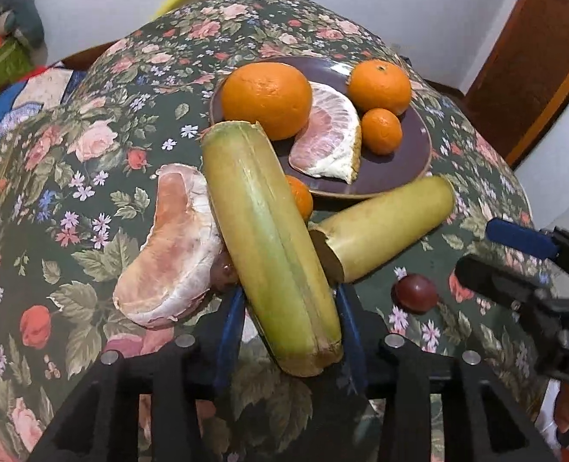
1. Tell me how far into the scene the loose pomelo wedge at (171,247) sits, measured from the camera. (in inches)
Maybe 4.5 in.
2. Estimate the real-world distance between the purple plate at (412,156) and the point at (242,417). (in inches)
Just about 8.5 in.
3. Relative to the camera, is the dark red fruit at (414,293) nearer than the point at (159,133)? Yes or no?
Yes
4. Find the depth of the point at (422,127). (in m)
The camera is 0.211 m from the point at (422,127).
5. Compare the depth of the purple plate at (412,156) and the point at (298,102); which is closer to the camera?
the point at (298,102)
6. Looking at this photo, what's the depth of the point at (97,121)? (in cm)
17.2 cm or so.
